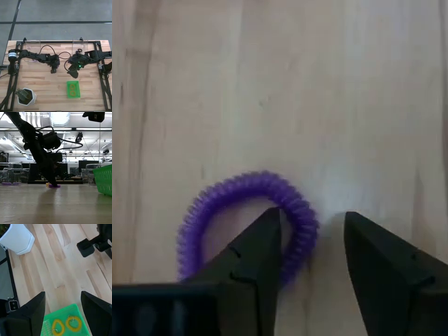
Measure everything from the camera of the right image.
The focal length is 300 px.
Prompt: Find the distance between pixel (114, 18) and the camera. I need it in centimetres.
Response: Its depth is about 12.5 cm.

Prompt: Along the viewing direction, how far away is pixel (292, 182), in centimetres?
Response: Somewhere near 11.5 cm.

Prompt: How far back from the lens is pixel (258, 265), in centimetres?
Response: 6.6 cm from the camera.

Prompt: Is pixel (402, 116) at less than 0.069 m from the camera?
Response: No

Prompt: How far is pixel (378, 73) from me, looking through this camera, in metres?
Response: Estimated at 0.124 m.

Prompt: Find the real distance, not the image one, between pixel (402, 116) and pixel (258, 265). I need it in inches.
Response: Estimated: 3.5 in.

